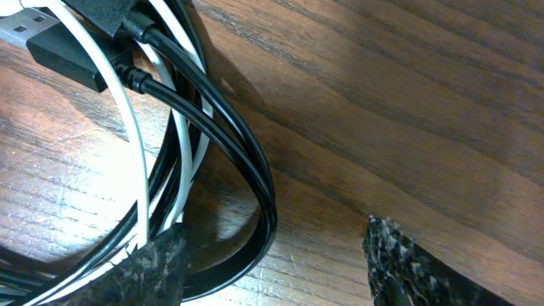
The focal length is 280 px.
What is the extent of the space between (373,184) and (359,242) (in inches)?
0.88

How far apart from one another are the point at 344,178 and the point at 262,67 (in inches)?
1.82

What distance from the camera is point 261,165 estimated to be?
0.086m

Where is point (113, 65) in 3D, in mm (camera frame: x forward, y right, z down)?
(75, -43, -24)

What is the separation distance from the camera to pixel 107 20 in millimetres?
74

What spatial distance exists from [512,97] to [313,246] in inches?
3.36

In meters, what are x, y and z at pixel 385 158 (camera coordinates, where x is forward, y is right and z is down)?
(0.095, 0.040, 0.002)

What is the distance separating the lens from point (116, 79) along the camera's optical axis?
0.072 m

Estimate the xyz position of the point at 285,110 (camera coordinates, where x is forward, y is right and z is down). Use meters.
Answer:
(0.090, 0.005, -0.013)

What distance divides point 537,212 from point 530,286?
31mm

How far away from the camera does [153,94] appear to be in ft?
0.258

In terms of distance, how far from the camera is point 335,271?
0.334 feet

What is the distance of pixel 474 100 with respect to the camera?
0.092 metres

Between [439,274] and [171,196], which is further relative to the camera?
[171,196]

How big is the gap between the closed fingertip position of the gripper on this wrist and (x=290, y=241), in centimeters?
0.9

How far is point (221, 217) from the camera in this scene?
96 millimetres

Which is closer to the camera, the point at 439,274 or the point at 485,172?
the point at 439,274

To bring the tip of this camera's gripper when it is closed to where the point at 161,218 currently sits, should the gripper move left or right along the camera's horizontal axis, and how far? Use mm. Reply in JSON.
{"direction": "left", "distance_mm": 35}

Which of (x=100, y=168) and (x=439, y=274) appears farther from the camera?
(x=100, y=168)

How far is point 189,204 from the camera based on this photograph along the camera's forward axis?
3.74 inches

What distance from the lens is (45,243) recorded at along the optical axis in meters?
0.095

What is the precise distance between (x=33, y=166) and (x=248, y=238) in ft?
0.248

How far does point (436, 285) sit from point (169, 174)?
0.263 feet

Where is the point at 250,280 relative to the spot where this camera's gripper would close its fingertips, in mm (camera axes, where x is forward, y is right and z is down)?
(6, -7, 12)
